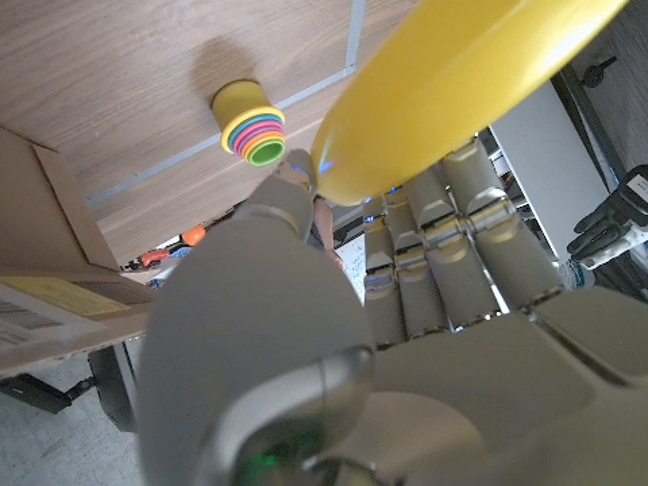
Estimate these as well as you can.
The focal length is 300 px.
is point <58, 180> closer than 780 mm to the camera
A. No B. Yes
B

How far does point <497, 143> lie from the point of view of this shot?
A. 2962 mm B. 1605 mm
B

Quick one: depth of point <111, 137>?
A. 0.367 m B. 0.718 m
A

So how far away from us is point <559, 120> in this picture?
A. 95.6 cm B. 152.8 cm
B

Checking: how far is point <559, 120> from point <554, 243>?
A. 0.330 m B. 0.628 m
B

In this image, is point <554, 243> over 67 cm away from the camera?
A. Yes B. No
A

